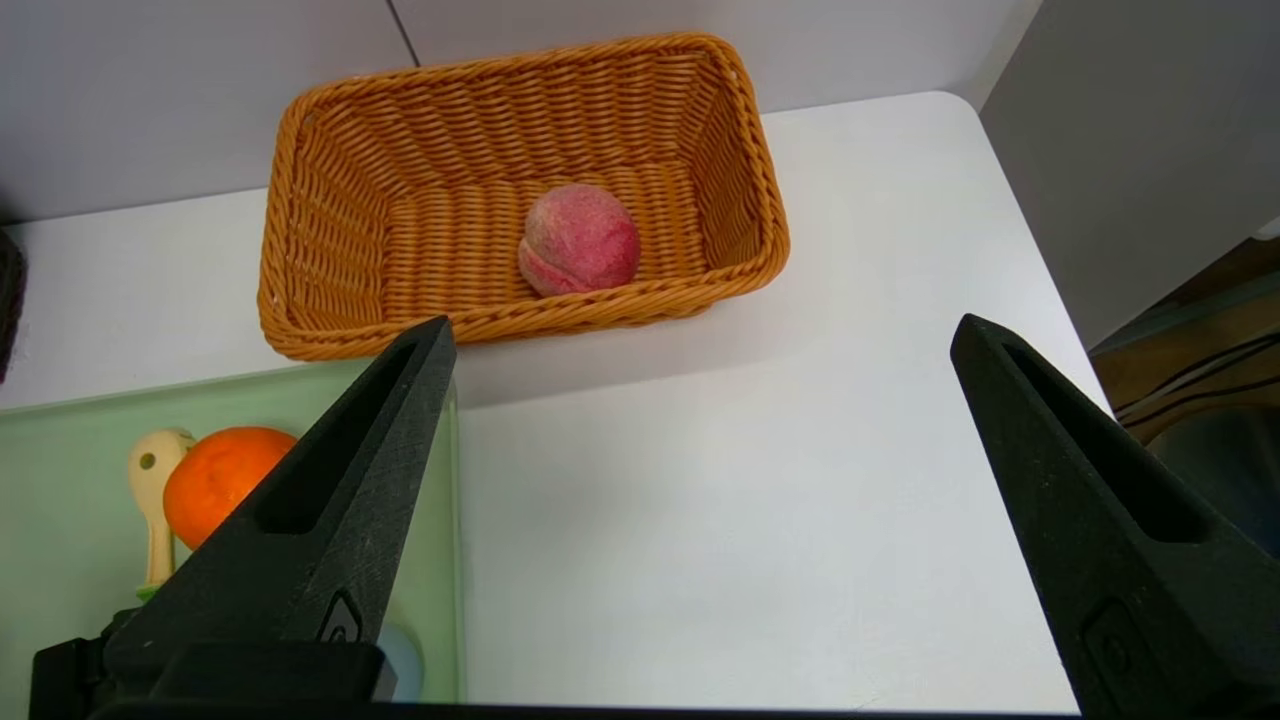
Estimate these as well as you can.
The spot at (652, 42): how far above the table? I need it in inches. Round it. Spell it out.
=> Four inches
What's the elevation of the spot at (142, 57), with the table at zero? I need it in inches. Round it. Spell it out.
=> Five inches
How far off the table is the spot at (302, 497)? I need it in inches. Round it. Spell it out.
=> Twelve inches
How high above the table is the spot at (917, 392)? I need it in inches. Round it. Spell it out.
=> Zero inches
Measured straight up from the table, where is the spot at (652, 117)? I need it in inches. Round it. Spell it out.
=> Two inches
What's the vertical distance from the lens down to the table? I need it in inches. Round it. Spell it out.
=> Fifteen inches
